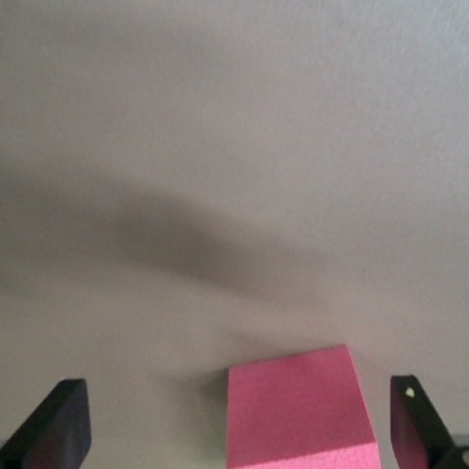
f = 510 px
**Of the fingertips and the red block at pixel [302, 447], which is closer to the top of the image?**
The fingertips.

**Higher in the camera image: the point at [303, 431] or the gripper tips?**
The gripper tips.

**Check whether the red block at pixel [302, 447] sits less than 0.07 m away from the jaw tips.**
Yep.

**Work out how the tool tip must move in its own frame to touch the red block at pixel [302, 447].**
Right by 0.022 m; down by 0.038 m; forward by 0.025 m.

